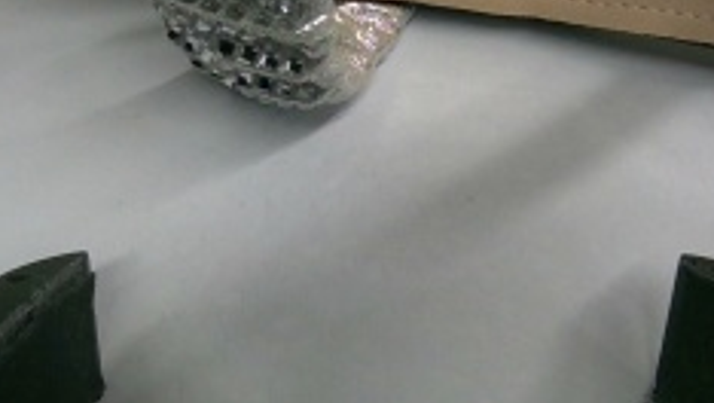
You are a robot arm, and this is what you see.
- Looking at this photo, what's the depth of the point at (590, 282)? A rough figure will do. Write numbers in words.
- Twelve centimetres
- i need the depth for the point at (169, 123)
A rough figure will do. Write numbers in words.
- Thirteen centimetres
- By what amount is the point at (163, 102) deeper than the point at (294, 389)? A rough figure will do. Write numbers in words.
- Three centimetres
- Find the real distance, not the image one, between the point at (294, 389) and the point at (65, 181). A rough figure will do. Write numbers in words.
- Six centimetres
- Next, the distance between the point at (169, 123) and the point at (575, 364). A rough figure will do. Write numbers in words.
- Nine centimetres
